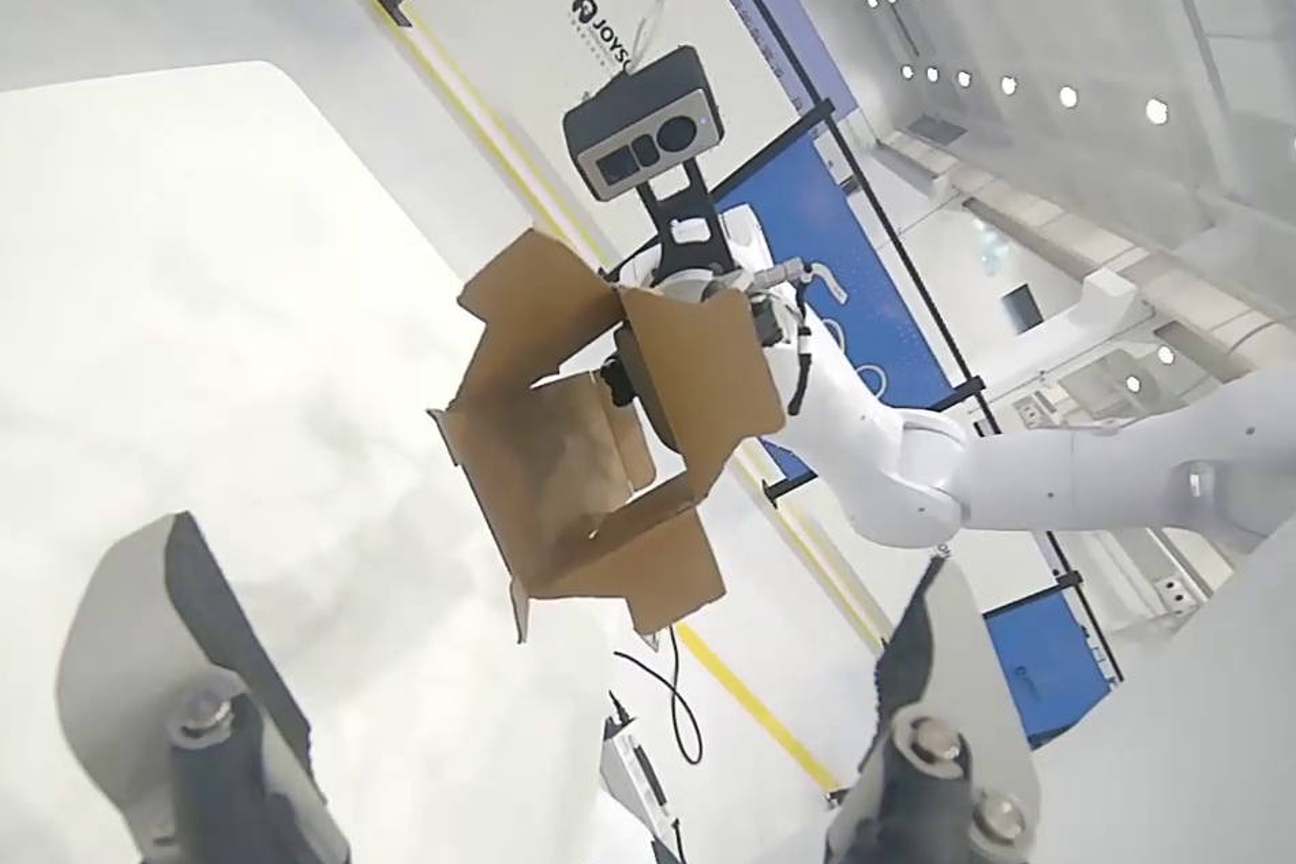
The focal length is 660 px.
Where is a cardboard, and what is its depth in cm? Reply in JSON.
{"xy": [558, 466], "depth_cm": 31.0}
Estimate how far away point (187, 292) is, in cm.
40.6
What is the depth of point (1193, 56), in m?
3.839
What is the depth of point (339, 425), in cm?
46.6
